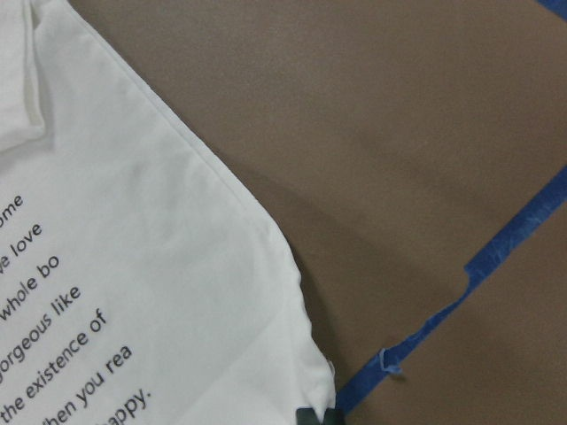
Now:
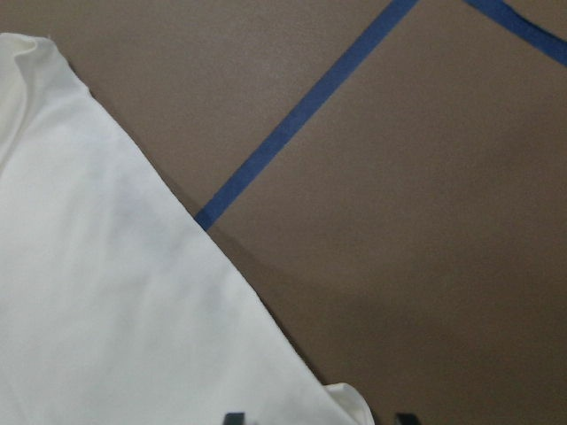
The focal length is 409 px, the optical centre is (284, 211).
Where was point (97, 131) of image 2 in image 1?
out of view
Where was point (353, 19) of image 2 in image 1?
out of view
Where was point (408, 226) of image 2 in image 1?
out of view
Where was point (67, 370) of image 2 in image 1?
out of view
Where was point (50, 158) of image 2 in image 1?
out of view
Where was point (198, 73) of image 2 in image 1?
out of view
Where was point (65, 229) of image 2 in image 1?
out of view
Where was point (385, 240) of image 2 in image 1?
out of view
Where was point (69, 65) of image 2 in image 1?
out of view
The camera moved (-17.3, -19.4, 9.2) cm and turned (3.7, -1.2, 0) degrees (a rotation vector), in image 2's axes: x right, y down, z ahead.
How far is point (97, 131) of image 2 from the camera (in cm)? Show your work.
In image 1: out of view, so can't triangulate
Depth by eye ~ 22.8 cm
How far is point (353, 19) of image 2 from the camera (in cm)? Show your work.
In image 1: out of view, so can't triangulate
Depth by eye ~ 20.6 cm
